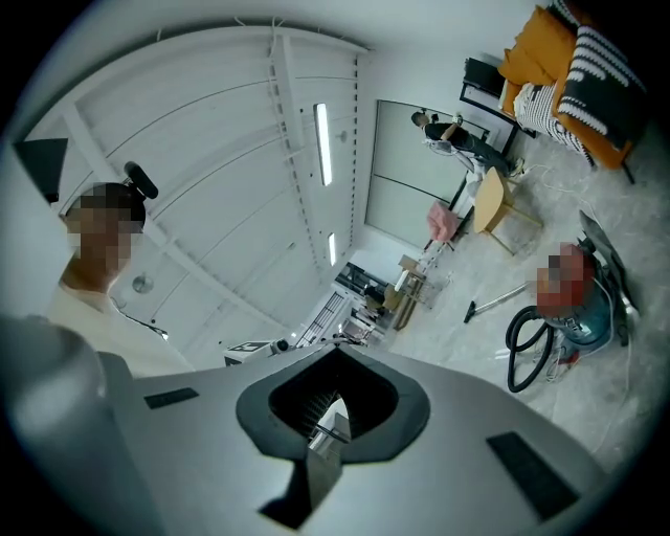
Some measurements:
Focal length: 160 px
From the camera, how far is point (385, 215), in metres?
Roughly 4.373 m
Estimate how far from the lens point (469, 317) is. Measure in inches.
Roughly 54.1 in
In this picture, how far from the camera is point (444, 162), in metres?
Roughly 2.476 m
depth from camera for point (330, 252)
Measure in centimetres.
Roughly 389.2 cm
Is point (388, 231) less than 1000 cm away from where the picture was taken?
Yes
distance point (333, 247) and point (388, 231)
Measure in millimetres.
Roughly 2067 mm
